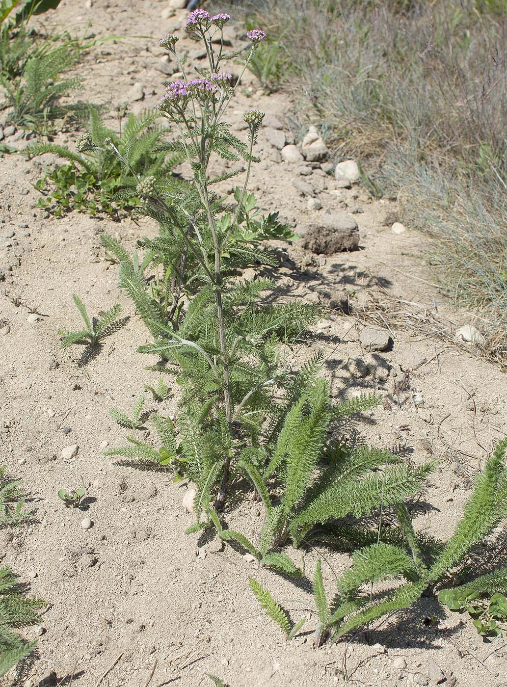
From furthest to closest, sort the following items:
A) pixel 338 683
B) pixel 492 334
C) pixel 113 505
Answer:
1. pixel 492 334
2. pixel 113 505
3. pixel 338 683

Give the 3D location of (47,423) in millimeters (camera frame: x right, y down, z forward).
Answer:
(-931, 361, 2770)

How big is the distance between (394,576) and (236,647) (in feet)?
1.94

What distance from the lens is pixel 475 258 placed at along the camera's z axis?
3605mm

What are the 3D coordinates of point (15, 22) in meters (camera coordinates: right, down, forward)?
(-2.02, -2.73, 5.20)

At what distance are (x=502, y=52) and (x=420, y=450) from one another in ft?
12.3

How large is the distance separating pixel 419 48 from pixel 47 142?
3.22m

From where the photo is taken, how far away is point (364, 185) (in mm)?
4488

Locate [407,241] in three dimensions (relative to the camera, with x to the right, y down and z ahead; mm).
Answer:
(1001, -661, 3971)

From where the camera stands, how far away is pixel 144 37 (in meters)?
5.40

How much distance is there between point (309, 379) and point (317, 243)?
1386mm

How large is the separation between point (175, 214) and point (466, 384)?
1.68m

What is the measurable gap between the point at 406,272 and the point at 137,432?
1921mm

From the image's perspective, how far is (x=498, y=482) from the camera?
2217 millimetres

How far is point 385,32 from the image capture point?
552 cm

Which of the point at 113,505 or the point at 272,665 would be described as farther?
the point at 113,505

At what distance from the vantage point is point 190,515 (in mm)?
2463

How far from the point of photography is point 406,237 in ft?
13.2

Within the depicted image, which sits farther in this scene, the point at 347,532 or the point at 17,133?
the point at 17,133

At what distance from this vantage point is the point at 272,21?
19.6 feet

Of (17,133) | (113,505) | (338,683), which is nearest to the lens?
(338,683)

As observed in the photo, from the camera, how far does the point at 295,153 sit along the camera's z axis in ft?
15.3

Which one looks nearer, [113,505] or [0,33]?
[113,505]
